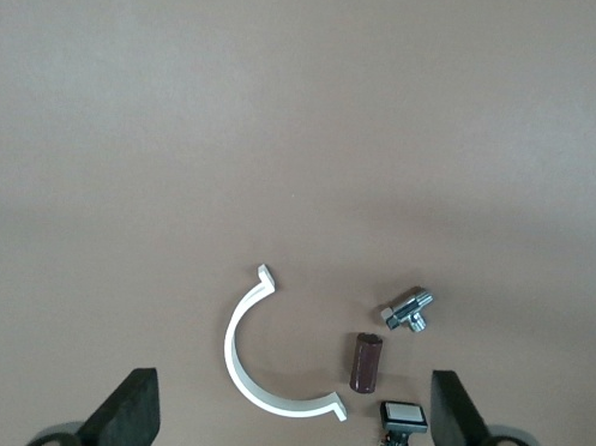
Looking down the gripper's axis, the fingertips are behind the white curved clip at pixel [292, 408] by 0.351 m.
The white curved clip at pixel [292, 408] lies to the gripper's left.
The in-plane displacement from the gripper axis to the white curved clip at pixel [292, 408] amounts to 0.027 m to the left and 0.183 m down.
